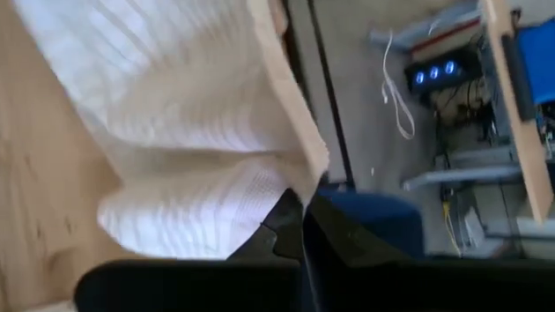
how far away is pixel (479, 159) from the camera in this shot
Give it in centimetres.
In this image, the depth of pixel (479, 159) is roughly 297.6 centimetres.

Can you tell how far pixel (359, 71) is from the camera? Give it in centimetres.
Pixel (359, 71) is at a depth of 215.4 centimetres.

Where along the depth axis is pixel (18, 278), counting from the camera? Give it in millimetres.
Relative to the camera, pixel (18, 278) sits at a depth of 252 millimetres.

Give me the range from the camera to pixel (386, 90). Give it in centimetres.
Pixel (386, 90) lies at roughly 237.2 centimetres from the camera.

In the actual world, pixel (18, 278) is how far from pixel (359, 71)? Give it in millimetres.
Measured point to point, pixel (18, 278) and pixel (359, 71) are 2213 millimetres apart.

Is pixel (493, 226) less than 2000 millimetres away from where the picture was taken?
no

